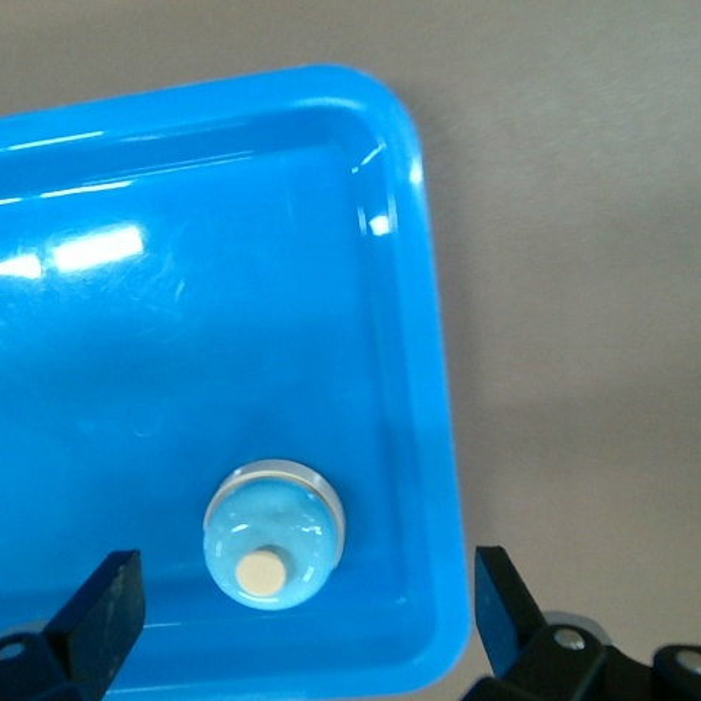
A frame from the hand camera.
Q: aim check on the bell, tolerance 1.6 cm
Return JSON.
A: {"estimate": false}
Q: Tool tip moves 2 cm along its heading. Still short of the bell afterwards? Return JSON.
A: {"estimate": true}
